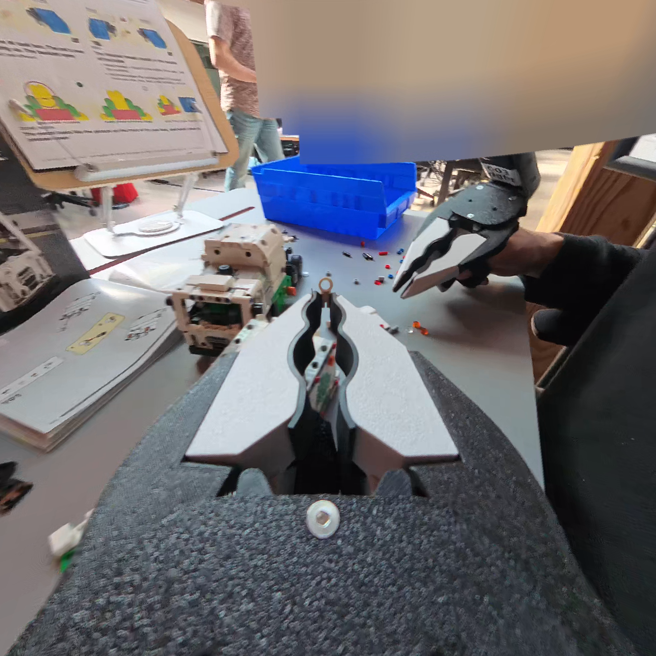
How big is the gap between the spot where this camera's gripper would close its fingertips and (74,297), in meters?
0.358

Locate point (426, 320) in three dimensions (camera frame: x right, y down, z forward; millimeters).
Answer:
(117, -8, 326)

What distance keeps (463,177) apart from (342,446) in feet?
12.613

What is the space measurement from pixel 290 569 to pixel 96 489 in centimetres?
21.5

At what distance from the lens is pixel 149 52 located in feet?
1.437

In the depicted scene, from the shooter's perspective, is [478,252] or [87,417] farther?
[478,252]

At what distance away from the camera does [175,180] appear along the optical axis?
165.93 inches

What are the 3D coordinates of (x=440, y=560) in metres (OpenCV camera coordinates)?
(0.018, 0.038, 0.045)

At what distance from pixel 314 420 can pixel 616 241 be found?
2.797 ft

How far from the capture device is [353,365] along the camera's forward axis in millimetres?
95

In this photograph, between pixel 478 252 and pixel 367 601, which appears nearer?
pixel 367 601

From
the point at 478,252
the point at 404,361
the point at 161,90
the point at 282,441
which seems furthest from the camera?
the point at 161,90

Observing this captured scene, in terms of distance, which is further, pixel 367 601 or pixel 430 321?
pixel 430 321

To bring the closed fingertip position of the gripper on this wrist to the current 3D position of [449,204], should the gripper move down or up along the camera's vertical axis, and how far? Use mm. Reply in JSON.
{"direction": "up", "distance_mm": 132}

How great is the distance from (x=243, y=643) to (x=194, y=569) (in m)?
0.012

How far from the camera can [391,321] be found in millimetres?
326

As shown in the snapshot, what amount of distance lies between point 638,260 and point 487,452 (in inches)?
15.78

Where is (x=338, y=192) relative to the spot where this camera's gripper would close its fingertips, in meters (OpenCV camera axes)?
(0.019, -0.228, 0.340)

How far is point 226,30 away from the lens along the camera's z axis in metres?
1.564

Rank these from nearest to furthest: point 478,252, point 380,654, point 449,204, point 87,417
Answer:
1. point 380,654
2. point 87,417
3. point 478,252
4. point 449,204

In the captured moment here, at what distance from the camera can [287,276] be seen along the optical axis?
336 millimetres

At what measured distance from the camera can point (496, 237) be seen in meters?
0.279

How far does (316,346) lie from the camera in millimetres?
200

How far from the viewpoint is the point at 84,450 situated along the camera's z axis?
204mm

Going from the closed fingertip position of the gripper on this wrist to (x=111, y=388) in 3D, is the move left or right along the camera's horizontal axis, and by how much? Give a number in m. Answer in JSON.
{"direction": "left", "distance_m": 0.191}

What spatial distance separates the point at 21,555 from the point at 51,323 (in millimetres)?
245

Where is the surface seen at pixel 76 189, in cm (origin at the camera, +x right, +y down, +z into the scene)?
(-34.3, -18.9, 37.5)
